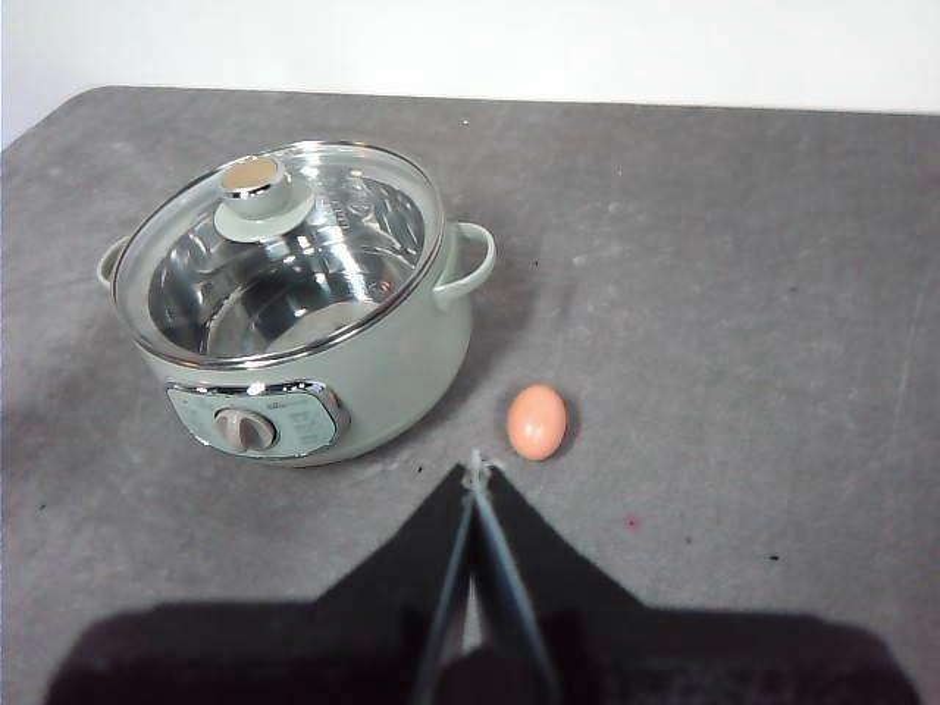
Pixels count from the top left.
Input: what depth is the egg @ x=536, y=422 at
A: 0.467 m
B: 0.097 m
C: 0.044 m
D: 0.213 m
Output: A: 0.467 m
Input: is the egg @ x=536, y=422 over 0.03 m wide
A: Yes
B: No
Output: A: Yes
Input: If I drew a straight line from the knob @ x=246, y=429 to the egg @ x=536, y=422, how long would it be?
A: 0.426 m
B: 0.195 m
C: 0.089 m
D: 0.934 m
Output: B: 0.195 m
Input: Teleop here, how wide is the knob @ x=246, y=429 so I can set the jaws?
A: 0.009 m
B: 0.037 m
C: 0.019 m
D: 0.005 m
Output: B: 0.037 m
